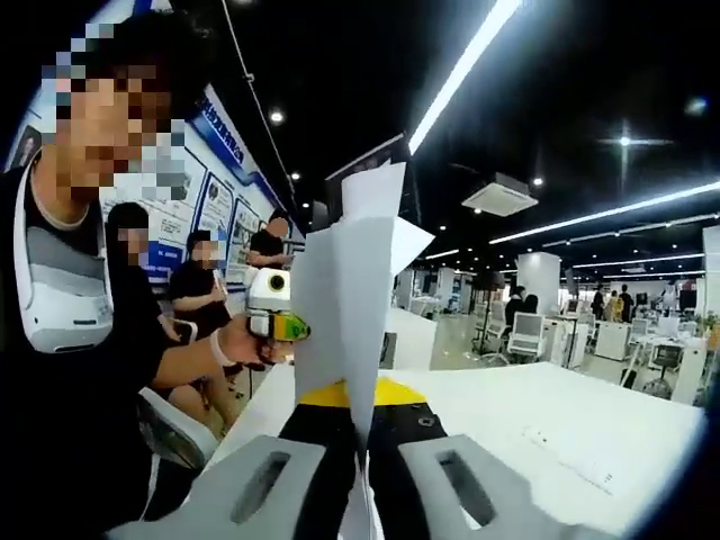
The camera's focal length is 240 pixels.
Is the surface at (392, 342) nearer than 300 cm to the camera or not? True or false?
true
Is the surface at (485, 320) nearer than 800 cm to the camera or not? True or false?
true
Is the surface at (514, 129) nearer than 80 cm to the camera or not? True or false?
false
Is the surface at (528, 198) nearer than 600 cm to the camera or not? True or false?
true
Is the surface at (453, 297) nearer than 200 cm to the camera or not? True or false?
false
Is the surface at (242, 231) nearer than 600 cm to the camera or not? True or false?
true
